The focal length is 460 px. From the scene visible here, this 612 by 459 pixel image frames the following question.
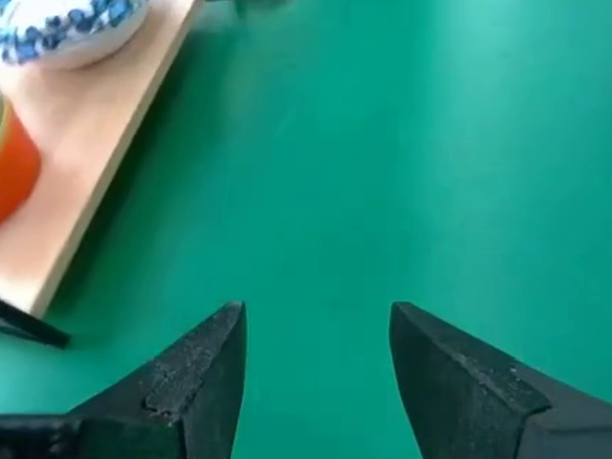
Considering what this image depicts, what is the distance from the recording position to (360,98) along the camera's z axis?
38.5cm

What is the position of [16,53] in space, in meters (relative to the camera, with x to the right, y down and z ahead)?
(-0.222, -0.135, 0.339)

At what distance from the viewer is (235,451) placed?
257 mm

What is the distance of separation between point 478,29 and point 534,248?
8.55 inches

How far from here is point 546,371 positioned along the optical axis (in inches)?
10.08

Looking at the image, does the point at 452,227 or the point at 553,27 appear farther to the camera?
the point at 553,27

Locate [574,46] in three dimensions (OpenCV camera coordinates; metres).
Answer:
(0.212, -0.145, 0.378)

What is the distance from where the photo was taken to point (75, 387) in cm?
29.0

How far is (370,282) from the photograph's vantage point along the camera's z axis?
299 mm

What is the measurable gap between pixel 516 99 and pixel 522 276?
14.9 centimetres

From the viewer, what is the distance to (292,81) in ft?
1.342

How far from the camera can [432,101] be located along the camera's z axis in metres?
0.371

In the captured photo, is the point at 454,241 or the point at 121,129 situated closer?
the point at 454,241

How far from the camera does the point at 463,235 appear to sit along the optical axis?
0.306m

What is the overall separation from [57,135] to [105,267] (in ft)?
0.380

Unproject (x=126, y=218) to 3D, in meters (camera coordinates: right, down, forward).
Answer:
(-0.143, -0.008, 0.357)

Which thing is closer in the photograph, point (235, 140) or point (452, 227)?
point (452, 227)

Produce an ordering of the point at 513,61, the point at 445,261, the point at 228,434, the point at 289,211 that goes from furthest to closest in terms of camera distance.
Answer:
the point at 513,61 → the point at 289,211 → the point at 445,261 → the point at 228,434

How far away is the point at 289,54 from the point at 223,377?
0.396 meters

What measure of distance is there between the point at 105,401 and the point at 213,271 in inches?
10.36

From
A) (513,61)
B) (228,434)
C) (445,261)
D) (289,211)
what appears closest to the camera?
(228,434)

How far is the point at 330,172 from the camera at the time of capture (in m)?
0.350

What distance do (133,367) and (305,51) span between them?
12.15 inches
